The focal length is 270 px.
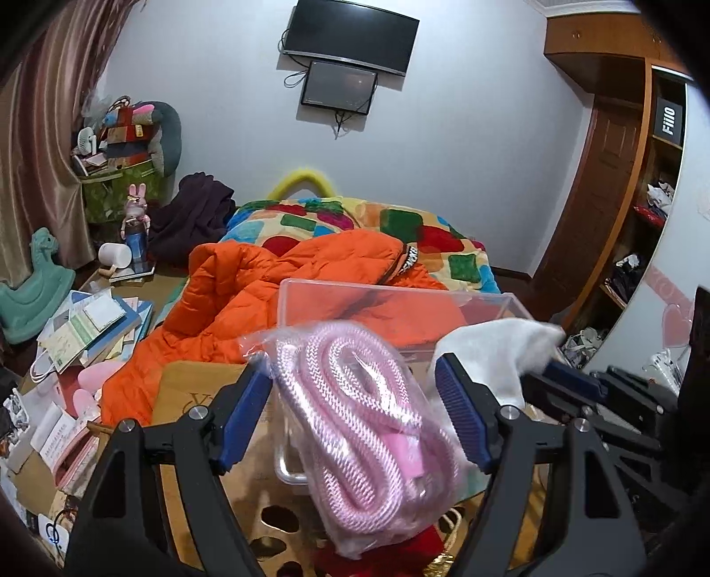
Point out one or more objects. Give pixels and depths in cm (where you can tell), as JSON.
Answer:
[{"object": "cluttered tabletop", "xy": [195, 391], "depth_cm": 18.3}, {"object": "orange jacket", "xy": [249, 284], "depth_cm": 33.4}, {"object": "clear plastic box", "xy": [400, 298]}]

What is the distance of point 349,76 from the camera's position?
45.72 inches

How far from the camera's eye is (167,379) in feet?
0.60

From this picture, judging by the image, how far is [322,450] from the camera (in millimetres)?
87

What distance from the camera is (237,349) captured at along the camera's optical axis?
0.844 feet

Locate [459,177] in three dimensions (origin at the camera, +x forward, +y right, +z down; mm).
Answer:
(1647, 702, -735)

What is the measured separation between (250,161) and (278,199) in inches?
11.53

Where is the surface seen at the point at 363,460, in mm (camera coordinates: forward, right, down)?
(86, 3, 64)

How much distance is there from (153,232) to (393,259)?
0.78m

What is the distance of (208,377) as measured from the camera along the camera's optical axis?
0.649ft

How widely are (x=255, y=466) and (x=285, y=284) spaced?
0.462 ft

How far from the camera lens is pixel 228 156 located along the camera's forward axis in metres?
1.37

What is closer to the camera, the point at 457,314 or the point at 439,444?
the point at 439,444

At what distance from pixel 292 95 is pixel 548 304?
2.43m

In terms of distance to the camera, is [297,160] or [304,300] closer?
[304,300]

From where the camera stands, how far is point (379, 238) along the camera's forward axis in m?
0.41

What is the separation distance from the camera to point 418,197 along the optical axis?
1.71 m

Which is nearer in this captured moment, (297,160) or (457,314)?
(457,314)
